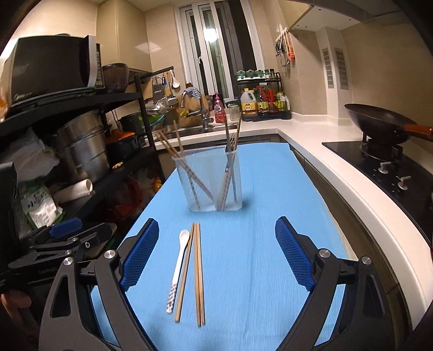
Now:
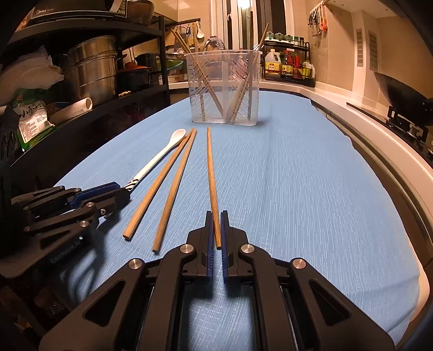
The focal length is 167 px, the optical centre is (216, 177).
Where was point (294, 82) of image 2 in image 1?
[271, 117]
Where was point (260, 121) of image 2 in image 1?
[245, 201]
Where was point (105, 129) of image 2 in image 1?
[106, 200]
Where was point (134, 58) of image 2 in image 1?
[118, 120]
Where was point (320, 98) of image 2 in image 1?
[296, 144]
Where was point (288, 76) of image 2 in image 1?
[264, 113]
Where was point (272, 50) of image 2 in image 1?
[246, 89]
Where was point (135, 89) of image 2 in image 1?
[126, 157]
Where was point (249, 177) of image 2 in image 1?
[240, 272]
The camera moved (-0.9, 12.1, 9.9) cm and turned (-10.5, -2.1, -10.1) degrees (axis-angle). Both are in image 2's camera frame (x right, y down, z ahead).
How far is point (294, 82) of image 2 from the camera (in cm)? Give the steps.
In image 1: (271, 117)
Lens distortion: too large to triangulate
Depth ≈ 105.0 cm
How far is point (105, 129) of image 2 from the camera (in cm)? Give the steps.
In image 1: (106, 200)
Lens distortion: too large to triangulate
Depth ≈ 66.2 cm
